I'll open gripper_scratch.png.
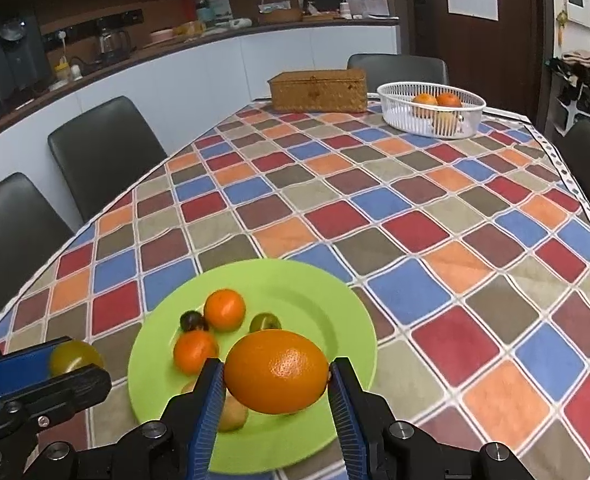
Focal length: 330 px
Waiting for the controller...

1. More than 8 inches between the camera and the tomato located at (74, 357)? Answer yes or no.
no
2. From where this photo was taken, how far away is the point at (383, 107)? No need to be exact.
29 inches
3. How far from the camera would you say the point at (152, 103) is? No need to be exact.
48 inches
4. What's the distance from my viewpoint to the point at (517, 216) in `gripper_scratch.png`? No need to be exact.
16 inches
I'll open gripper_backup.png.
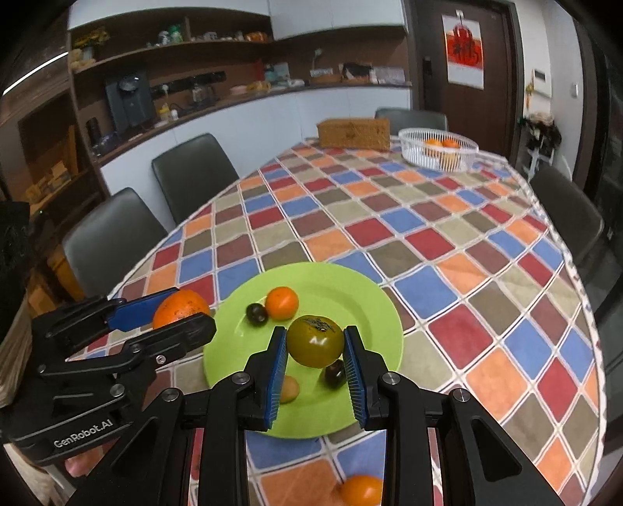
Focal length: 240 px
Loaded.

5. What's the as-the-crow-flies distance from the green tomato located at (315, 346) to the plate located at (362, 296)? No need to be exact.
7 inches
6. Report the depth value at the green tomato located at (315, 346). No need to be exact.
4 inches
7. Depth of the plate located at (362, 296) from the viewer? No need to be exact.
11 inches
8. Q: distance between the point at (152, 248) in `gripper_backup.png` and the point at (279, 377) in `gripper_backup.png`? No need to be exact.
33 inches
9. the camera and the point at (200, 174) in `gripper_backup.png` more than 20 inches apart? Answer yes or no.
yes
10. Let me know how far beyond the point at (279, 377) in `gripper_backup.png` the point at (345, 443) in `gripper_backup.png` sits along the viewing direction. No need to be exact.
3 inches
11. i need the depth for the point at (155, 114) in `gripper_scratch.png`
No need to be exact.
49 inches
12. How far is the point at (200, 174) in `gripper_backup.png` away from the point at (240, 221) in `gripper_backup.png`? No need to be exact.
26 inches
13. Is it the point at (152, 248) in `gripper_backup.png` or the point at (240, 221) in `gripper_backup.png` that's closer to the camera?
the point at (240, 221) in `gripper_backup.png`
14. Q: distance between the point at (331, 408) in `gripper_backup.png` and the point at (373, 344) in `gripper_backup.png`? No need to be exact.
3 inches
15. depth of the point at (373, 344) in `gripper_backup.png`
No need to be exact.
9 inches
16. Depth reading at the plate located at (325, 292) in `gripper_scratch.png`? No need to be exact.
12 inches
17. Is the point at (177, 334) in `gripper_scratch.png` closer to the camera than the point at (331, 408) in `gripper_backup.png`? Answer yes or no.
no
